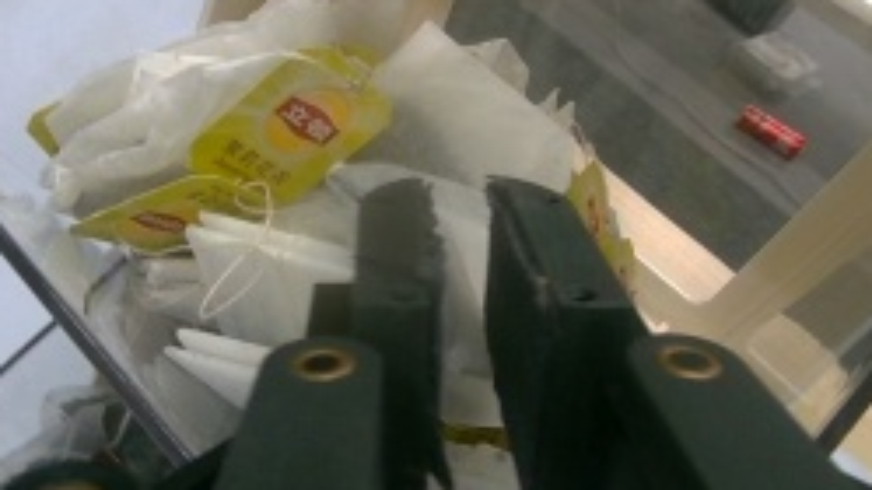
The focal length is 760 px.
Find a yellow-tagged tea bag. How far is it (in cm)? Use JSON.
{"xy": [302, 120], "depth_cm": 13.2}
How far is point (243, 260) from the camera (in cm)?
10.5
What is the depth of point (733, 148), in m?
1.54
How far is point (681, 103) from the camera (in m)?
1.60
